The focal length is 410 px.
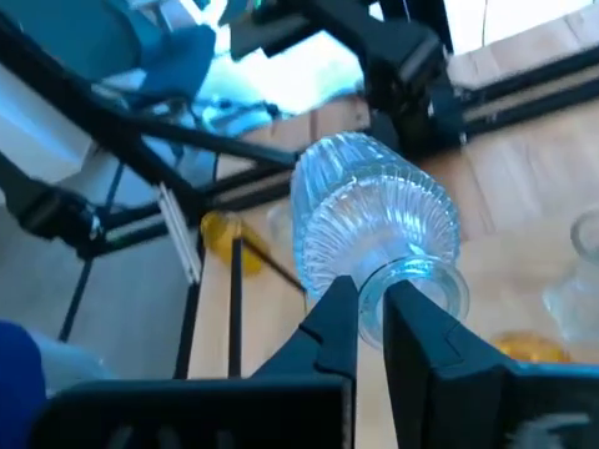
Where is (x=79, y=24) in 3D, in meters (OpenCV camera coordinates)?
(-0.963, -0.879, 1.837)

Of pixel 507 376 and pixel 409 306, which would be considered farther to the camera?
pixel 409 306

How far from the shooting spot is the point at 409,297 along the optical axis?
0.09m

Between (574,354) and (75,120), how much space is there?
0.57 metres

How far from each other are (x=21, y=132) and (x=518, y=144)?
2.98 metres

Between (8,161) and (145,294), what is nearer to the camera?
(8,161)

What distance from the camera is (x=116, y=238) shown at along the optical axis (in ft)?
2.48

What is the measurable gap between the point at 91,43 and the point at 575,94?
1957 millimetres

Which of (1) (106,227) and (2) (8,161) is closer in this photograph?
(2) (8,161)

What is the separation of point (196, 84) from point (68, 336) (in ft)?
4.35

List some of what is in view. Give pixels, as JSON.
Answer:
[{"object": "clear ribbed vase", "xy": [377, 222]}]

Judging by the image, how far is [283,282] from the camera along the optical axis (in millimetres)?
548

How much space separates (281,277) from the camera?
21.75 inches

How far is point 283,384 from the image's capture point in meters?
0.04

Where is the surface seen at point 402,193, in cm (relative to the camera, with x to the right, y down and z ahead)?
(3.4, -1.0, 13.0)

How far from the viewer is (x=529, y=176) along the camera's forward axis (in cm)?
46.2

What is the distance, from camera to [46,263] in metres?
2.40

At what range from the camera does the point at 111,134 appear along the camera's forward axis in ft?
1.72
